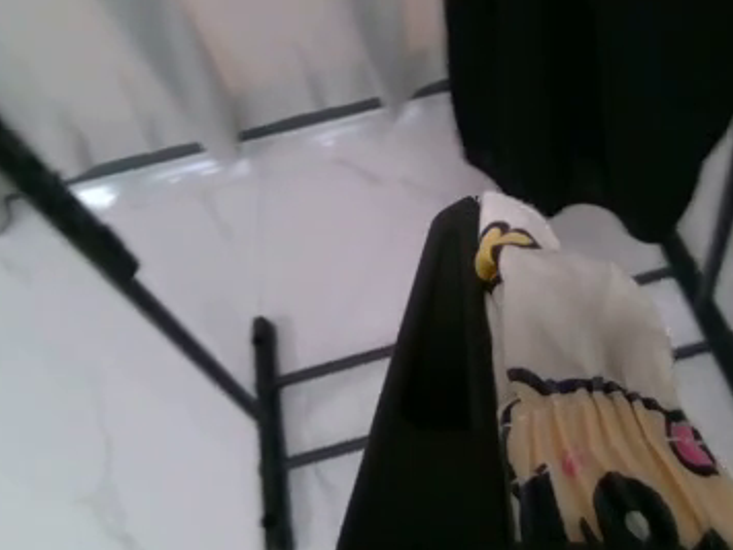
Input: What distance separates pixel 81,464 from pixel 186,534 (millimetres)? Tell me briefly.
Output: 242 mm
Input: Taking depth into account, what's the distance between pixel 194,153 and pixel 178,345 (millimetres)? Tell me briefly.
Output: ~751 mm
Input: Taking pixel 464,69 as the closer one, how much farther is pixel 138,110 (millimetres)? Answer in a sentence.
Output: Pixel 138,110 is 743 mm farther back.
